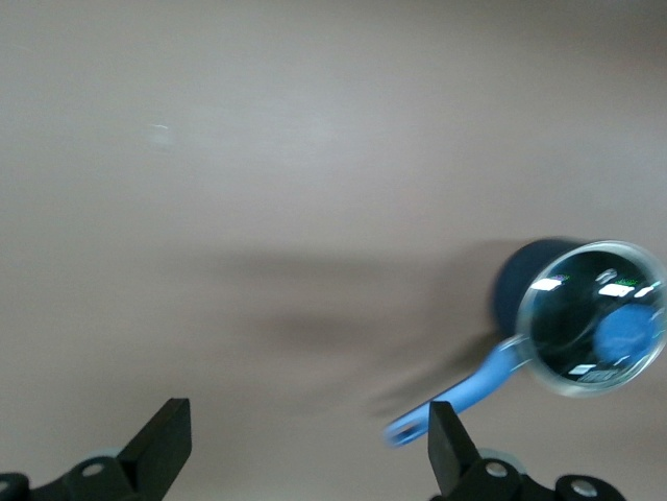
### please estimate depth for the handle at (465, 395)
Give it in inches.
16.8

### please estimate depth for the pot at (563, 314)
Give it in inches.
16.4

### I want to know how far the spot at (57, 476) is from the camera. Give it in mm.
501

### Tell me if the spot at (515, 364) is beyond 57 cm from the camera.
no

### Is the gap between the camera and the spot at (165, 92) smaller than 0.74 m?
yes

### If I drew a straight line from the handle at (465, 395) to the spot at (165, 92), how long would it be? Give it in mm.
459

